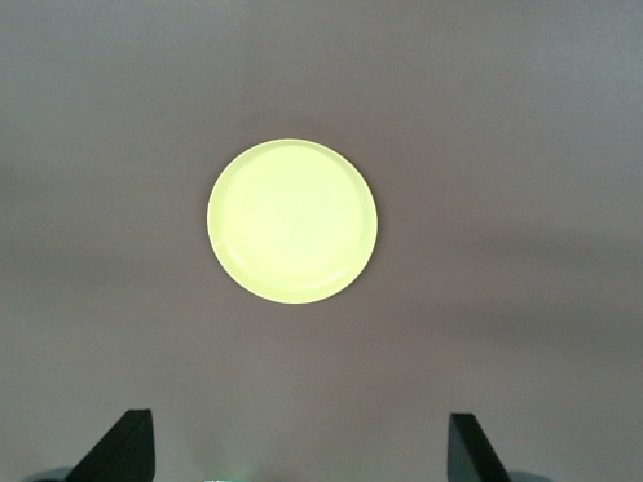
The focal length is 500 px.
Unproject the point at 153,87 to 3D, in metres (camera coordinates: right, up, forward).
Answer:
(-0.178, 0.163, 0.536)

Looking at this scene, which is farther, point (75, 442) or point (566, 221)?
point (75, 442)

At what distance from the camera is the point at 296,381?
24.51 inches

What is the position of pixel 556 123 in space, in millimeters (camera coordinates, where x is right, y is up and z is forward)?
(248, 124, 516)

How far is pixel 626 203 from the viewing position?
53.4cm

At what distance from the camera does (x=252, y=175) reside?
0.549 m

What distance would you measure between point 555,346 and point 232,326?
0.389m

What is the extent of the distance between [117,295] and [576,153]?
0.547 m

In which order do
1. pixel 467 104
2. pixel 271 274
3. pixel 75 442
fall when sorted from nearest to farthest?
pixel 467 104 → pixel 271 274 → pixel 75 442

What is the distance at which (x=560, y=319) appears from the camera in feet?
1.889

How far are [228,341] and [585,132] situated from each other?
46.8 centimetres

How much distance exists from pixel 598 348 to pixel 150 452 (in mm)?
580

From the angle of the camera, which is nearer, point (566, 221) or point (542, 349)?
point (566, 221)

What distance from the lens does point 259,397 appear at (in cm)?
63.2

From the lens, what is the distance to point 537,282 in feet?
1.855

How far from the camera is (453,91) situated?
20.29 inches

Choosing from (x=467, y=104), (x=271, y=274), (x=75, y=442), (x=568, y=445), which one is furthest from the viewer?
(x=75, y=442)

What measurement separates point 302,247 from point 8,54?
1.218ft

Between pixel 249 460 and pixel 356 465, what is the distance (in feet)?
0.465

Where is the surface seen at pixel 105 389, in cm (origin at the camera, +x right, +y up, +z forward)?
(-27.5, -19.0, 64.3)

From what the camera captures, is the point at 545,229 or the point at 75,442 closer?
the point at 545,229

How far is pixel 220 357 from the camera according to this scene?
62.0cm

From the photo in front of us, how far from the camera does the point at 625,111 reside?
0.508 metres
